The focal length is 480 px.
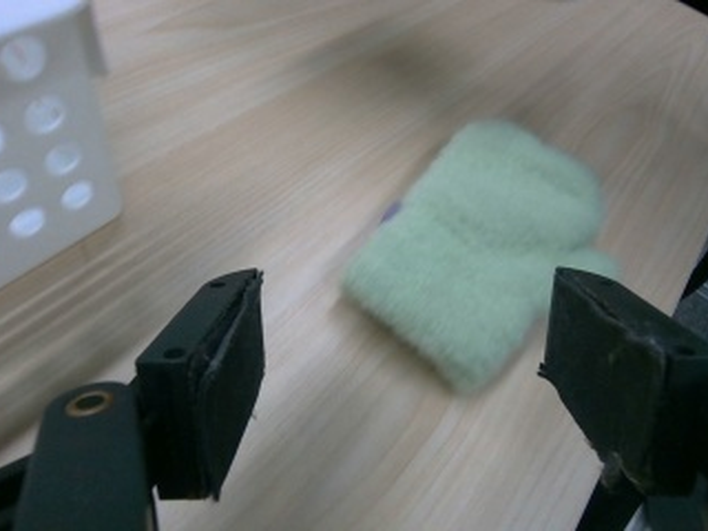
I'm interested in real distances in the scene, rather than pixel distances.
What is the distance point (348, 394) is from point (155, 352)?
0.290ft

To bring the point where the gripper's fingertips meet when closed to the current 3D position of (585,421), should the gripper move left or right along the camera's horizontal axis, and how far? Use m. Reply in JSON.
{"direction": "right", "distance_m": 0.028}

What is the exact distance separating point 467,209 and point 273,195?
74 mm

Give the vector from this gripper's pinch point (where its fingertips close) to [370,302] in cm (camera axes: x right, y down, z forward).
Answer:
(-0.8, 0.4, 4.5)

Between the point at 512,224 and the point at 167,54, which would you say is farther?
the point at 167,54

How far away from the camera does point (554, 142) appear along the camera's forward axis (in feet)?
0.790

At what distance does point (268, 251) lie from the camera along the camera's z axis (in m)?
0.173

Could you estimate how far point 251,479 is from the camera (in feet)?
0.428

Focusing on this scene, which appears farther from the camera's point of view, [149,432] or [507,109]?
[507,109]

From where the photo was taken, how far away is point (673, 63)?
1.033ft

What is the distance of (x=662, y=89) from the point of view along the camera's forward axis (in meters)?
0.292

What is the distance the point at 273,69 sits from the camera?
0.756 ft

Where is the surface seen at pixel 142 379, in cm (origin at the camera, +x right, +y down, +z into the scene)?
(-2.9, 1.6, 6.7)

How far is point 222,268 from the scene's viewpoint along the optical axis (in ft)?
0.541

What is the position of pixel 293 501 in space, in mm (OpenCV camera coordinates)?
(-16, 63, 129)

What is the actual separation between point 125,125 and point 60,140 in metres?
0.072

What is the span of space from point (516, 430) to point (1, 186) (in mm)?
161

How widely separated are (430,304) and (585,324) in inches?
2.93

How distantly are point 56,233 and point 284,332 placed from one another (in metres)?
0.075

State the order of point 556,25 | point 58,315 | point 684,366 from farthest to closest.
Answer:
point 556,25 > point 58,315 > point 684,366

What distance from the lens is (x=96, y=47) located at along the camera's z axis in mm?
118

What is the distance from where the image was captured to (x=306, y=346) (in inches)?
6.10

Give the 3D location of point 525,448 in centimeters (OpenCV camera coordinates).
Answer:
(5.4, 5.8, 14.9)

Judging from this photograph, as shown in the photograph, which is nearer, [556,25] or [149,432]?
[149,432]

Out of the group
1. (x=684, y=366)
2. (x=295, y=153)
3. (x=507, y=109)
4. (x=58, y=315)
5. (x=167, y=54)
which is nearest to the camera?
(x=684, y=366)

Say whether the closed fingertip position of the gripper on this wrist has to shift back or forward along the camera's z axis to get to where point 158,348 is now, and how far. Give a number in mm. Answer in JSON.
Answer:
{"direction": "back", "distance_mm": 43}

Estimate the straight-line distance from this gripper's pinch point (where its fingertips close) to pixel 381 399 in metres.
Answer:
0.050
